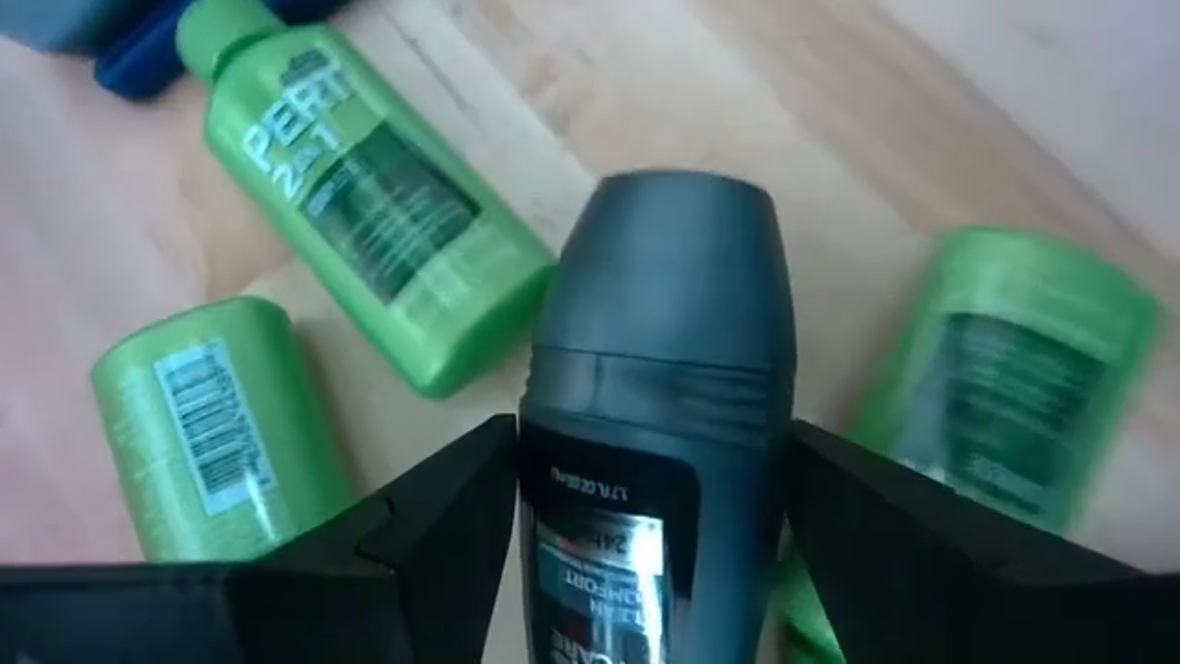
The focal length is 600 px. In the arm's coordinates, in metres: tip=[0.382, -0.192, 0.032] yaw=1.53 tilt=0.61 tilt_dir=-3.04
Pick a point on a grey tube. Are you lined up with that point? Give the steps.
Grey tube: at (657, 369)
Going straight down, the gripper lands at: (650, 441)
Gap right in the image ≈ 0.002 m
Gap up in the image ≈ 0.008 m
Image right, in the arm's axes = (cos(yaw), sin(yaw)) = (cos(1.53), sin(1.53)) = (0.041, 0.999)
Image up, in the arm's axes = (-sin(yaw), cos(yaw)) = (-0.999, 0.041)
Move = gap right × image right + gap up × image up = 0.002 × (0.041, 0.999) + 0.008 × (-0.999, 0.041) = (-0.008, 0.002) m
New position = tip + move = (0.382, -0.192) + (-0.008, 0.002) = (0.374, -0.190) m
Length of the move = √((-0.008)² + 0.002²) = 0.008 m
Lined up (within 0.02 m)? 0.008 < 0.02, so yes
